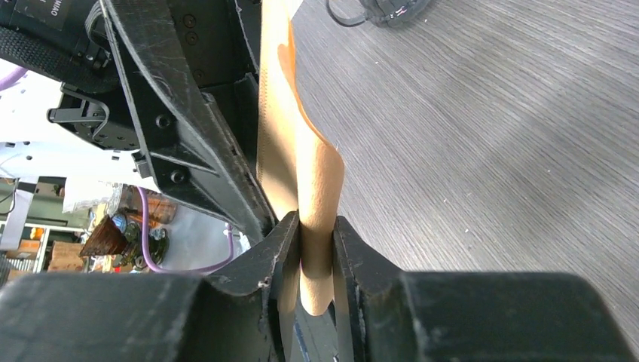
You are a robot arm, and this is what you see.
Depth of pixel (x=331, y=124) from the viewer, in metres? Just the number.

0.451

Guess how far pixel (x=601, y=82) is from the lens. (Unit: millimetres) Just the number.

235

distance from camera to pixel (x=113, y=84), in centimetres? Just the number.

23.4

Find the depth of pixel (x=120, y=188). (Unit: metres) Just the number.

0.745

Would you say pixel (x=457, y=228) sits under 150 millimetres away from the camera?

No.

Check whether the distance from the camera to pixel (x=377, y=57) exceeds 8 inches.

Yes.

